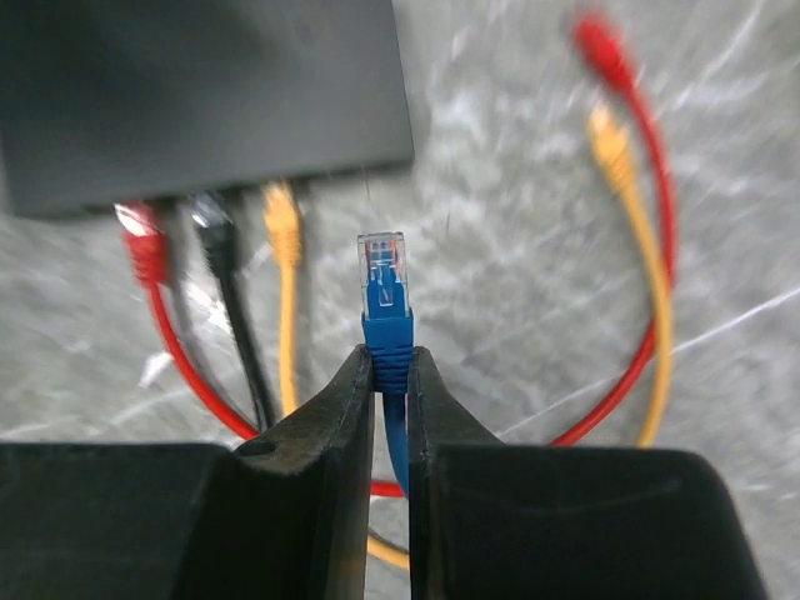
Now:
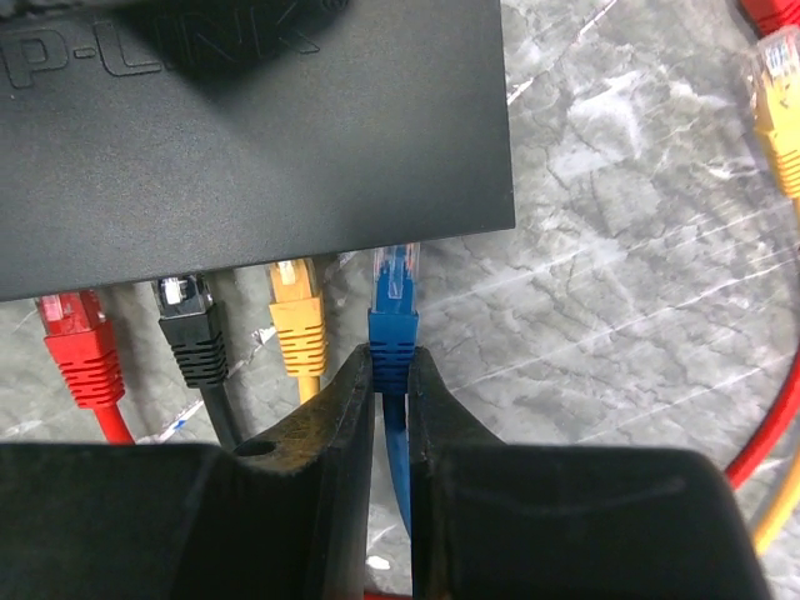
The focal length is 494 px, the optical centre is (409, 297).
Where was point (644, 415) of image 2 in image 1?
[519, 332]
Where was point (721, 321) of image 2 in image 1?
[564, 258]
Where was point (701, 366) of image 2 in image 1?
[556, 292]
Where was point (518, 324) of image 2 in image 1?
[415, 263]
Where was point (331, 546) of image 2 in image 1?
on the gripper
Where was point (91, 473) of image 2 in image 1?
on the gripper
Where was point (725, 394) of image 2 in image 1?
[579, 314]
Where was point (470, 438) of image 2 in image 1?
on the gripper
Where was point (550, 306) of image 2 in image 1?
[437, 250]
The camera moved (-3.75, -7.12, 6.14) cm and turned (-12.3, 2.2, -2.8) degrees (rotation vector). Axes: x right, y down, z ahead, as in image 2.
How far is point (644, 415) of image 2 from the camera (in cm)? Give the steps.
Match in image 1: (519, 332)
Lens distortion: small
Corrected for the turn = (519, 332) rotated by (12.3, -2.2, 2.8) degrees = (501, 230)
Disparity in y = 230 - 415 = -185 px
Pixels from centre = 230 - 297 = -67 px
Depth = (focal length * move down - pixels from centre * move ahead) / disparity = (494 * (-7.12) - (-67) * 6.14) / (-185) = (-3517.28 - (-411.38)) / (-185) = -3105.9 / (-185) = 16.8 cm
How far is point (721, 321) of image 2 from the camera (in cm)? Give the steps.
Match in image 1: (564, 258)
Lens distortion: small
Corrected for the turn = (564, 258) rotated by (12.3, -2.2, 2.8) degrees = (553, 156)
Disparity in x = 553 - 721 = -168 px
Pixels from centre = 553 - 409 = 144 px
Depth = (focal length * move right - pixels from centre * move ahead) / disparity = (494 * (-3.75) - 144 * 6.14) / (-168) = (-1852.5 - 884.16) / (-168) = -2736.66 / (-168) = 16.3 cm
